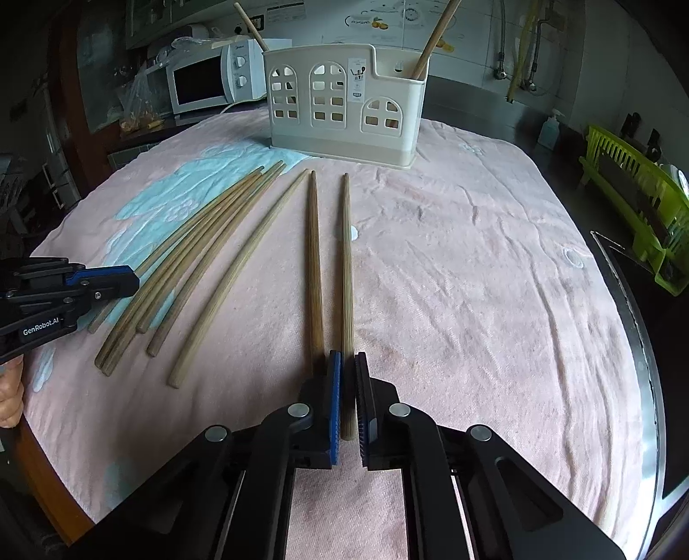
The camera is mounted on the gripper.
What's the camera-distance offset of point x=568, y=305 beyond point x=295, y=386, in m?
0.03
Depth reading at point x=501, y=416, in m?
0.11
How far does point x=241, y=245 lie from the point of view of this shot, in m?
0.19
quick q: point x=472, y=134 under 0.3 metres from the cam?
no
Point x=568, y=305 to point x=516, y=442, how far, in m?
0.13
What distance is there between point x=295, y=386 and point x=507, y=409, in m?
0.11
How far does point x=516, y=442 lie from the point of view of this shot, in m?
0.10
